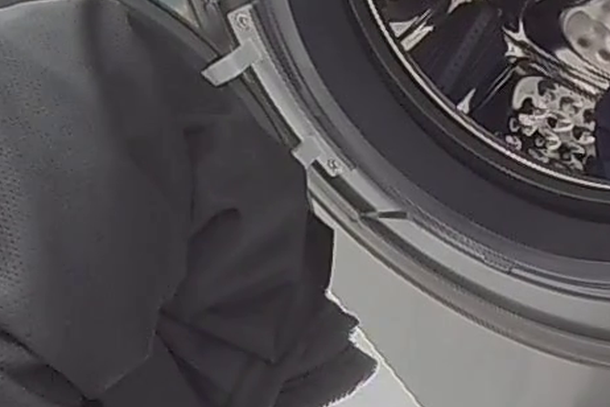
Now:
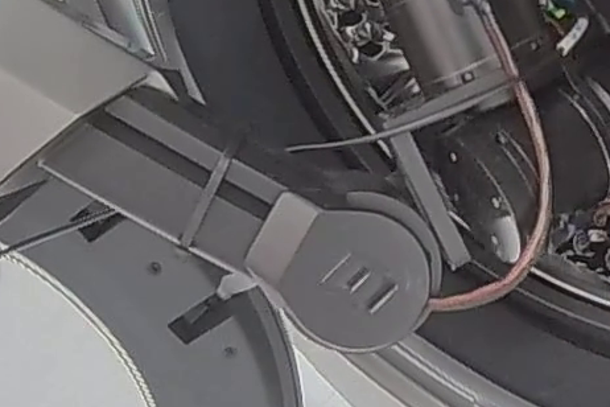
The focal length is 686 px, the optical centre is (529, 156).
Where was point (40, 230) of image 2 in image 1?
hidden
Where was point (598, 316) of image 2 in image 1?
[579, 193]
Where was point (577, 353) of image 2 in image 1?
[564, 220]
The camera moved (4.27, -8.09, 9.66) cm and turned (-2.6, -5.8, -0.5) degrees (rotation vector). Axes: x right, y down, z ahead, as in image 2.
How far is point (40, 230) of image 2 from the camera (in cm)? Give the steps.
Same point in image 1: hidden, so can't triangulate
Depth by eye ≈ 30.0 cm
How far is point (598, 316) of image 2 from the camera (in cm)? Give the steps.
Same point in image 1: (579, 193)
Lens distortion: small
With the camera's turn undone = (579, 193) rotated by (2.6, 5.8, 0.5) degrees = (649, 163)
Disparity in y = 163 - 316 = -153 px
Pixels from centre = 163 - 156 = 7 px
Depth = (focal length × move down - pixels from centre × move ahead) / disparity = (686 × (-8.09) - 7 × 9.66) / (-153) = (-5549.74 - 67.62) / (-153) = -5617.36 / (-153) = 36.7 cm
